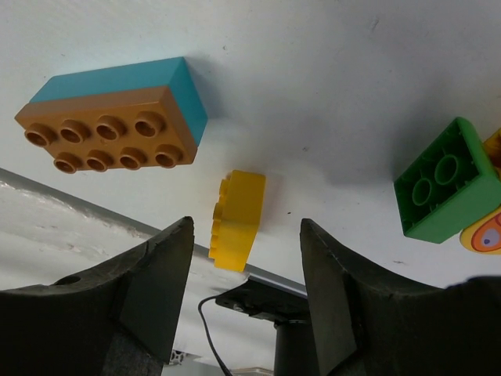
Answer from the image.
Operator: If this photo were mirrored horizontally, which would appear on the left, the orange-brown-on-teal brick near <113, 117> or the yellow brick near <237, 219>?
Robot: The yellow brick
Operator: To tap the orange-brown-on-teal brick near <113, 117> on the edge farthest from the gripper, which edge should the gripper aim for, left or right as seen by the camera?
Robot: Left
Operator: Does a tool sliding straight from the green brick near <445, 192> to the yellow brick near <237, 219> move toward the image's right edge?
Robot: No
Operator: If objects in the photo were listed from top to bottom, which of the green brick near <445, 192> or the orange-brown-on-teal brick near <113, 117> would come later?
Robot: The green brick
Operator: Viewing this photo on a small screen that starts at the top and scrolls down, which of the green brick near <445, 192> or the orange-brown-on-teal brick near <113, 117> comes into view last?
Robot: The green brick
